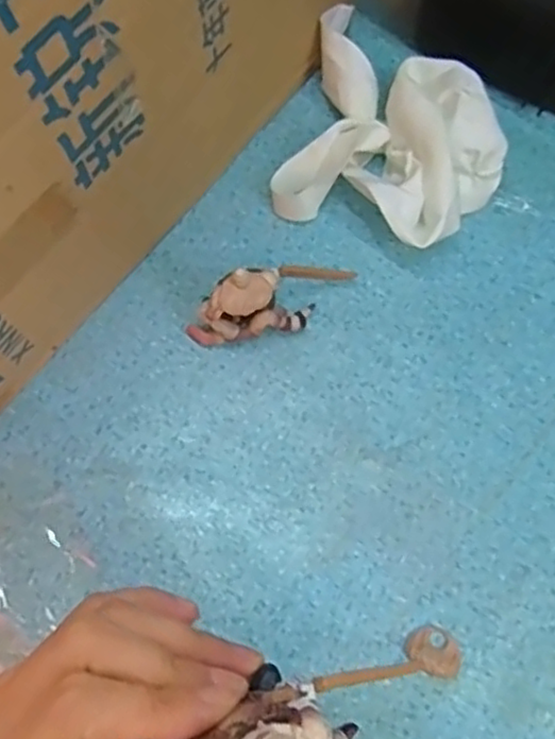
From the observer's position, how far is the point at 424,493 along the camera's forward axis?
0.352 metres

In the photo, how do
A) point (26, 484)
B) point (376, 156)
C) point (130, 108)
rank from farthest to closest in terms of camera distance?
point (376, 156) > point (26, 484) > point (130, 108)

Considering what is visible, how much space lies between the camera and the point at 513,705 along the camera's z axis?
32.8 cm

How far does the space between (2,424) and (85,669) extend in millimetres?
205

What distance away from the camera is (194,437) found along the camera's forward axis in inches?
14.15

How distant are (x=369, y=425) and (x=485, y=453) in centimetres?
5.8

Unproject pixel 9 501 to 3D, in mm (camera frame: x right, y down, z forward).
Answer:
(-131, 64, 351)

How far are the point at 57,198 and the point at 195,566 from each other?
0.587 ft

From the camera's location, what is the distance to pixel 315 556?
342 millimetres

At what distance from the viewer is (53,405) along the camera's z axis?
1.190 feet

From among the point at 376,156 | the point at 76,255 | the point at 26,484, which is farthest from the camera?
the point at 376,156

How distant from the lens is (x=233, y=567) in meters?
0.341

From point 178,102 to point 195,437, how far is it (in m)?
0.159

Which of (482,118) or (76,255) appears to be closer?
(76,255)

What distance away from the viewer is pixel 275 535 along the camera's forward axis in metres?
0.345

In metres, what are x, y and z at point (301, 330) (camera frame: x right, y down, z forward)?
(0.012, -0.020, 0.373)

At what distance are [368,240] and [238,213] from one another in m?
0.073

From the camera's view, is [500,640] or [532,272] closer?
[500,640]

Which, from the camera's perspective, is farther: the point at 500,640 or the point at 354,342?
the point at 354,342

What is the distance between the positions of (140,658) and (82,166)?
17.7 cm

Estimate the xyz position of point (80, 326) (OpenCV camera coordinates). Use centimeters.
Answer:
(-10.3, -2.3, 37.3)

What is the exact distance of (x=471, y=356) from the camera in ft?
1.205

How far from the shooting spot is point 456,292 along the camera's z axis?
37.8 cm
